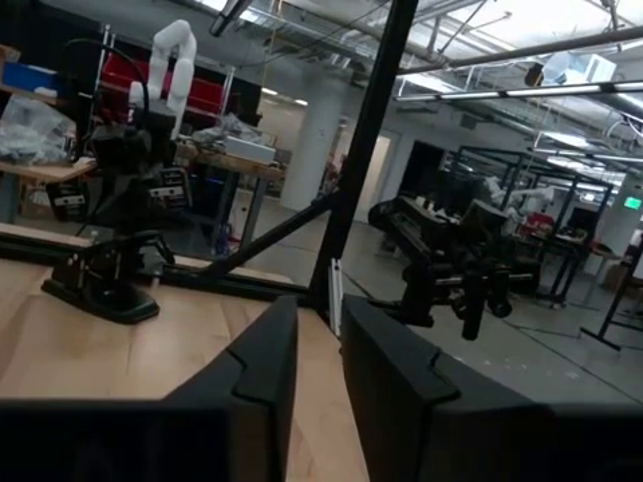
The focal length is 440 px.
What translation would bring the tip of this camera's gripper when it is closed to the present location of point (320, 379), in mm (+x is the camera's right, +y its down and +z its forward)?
(-3, 168, 477)

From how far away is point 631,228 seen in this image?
205.03 inches

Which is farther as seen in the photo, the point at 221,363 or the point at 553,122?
the point at 553,122

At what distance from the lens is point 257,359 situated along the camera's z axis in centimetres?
7.0

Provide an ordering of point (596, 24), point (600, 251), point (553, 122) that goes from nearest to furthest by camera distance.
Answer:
point (596, 24), point (600, 251), point (553, 122)

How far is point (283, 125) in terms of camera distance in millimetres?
5152

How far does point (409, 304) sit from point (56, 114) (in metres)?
1.745

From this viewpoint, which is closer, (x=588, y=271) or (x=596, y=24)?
(x=596, y=24)

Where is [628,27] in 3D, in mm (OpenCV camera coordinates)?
(2563, -1789, 3837)

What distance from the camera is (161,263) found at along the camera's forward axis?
746 mm

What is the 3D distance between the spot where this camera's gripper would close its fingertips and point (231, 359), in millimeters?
43

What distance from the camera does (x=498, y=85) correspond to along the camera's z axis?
5.327m

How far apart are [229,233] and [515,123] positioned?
3.810 meters

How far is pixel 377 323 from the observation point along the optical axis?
3.48 inches

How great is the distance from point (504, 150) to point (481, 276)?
4.974 m

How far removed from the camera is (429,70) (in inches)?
208.16

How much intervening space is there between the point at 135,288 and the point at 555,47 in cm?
485.1

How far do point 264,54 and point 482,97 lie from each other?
2.599 metres

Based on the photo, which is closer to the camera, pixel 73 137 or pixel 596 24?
pixel 73 137

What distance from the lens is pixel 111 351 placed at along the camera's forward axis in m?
0.491

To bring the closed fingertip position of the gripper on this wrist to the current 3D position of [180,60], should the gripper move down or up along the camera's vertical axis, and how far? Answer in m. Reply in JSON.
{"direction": "up", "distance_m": 0.947}

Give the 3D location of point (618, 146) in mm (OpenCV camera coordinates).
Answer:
(3474, -1110, 5363)

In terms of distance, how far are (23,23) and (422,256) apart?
448.3cm

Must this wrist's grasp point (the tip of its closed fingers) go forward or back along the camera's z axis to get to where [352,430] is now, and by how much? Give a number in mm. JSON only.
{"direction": "forward", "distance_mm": 385}

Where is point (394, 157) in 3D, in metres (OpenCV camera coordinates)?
(0.848, -0.987, 5.217)

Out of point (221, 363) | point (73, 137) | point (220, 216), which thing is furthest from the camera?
point (220, 216)

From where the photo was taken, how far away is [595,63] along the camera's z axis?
4577 mm
